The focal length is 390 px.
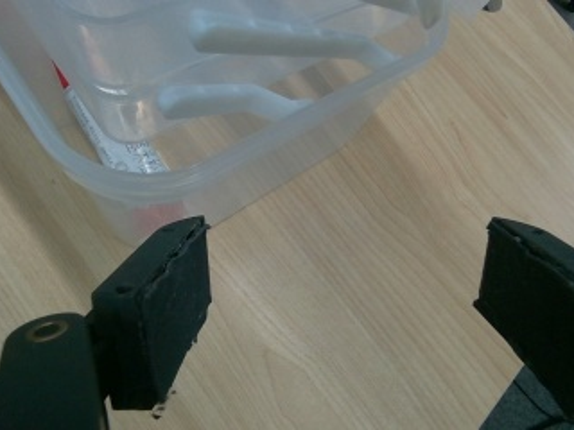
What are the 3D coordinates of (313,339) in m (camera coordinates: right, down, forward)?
(0.015, 0.071, 0.221)

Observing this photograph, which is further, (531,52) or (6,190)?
(531,52)

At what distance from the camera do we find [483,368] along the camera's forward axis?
243 mm

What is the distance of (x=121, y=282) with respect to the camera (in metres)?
0.073

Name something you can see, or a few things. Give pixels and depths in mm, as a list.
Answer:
- box (200, 169): 129 mm

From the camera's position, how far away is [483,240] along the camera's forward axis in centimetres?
27.7

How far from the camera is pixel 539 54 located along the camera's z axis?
0.375m

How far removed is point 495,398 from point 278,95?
0.789ft

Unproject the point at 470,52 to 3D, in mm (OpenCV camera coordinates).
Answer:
(169, -149, 346)

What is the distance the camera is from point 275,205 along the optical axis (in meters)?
0.244

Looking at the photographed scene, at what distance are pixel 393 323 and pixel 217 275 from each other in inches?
4.37

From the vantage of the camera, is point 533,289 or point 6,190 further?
point 6,190

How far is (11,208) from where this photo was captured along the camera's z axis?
0.200m

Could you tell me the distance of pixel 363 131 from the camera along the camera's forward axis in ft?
0.924

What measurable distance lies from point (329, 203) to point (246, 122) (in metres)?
0.074

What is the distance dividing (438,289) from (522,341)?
0.600ft

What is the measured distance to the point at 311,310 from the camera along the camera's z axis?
8.92 inches

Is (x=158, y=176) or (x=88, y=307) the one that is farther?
(x=88, y=307)
